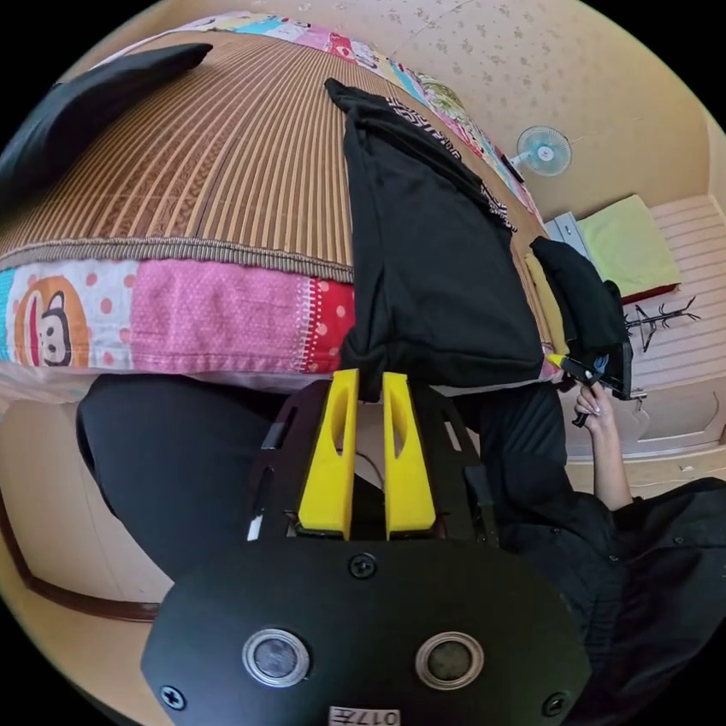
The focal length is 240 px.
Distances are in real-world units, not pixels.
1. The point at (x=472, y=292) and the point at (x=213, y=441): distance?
About 0.345 m.
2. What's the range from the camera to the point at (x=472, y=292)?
Approximately 0.315 m.
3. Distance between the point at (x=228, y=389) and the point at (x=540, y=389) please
Best guess: 0.728 m.
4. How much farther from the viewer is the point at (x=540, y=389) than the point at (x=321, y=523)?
Something like 0.512 m.
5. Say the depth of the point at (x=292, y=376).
Close to 0.204 m.
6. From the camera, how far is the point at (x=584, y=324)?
Close to 0.531 m.
